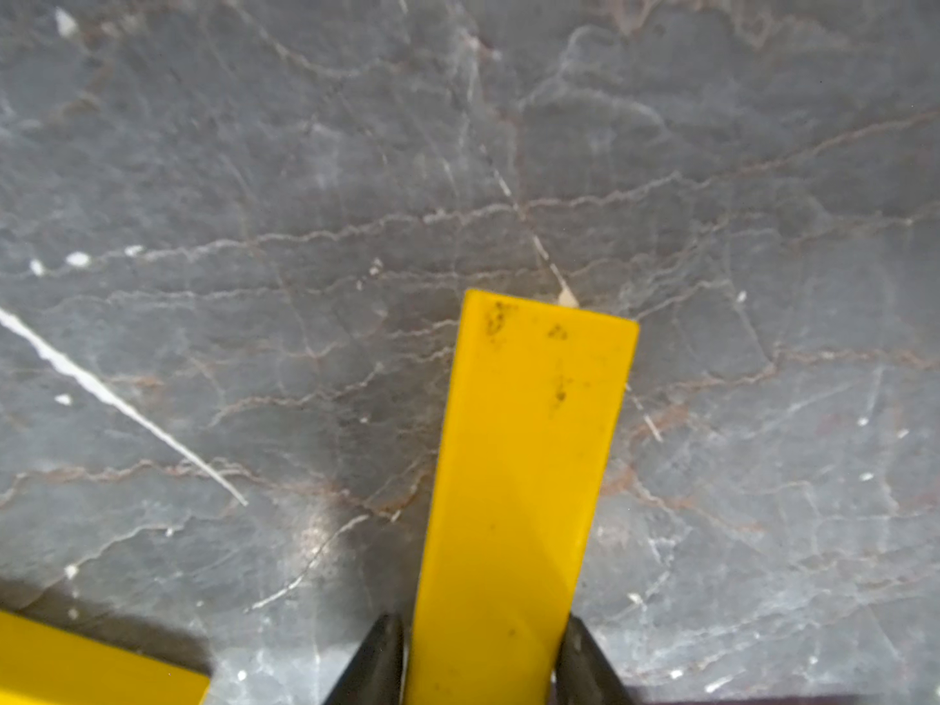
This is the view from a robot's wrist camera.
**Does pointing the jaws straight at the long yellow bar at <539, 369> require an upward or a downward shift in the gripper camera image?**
up

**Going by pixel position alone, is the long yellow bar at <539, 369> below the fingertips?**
no

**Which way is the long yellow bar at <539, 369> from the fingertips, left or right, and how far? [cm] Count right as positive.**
0.7

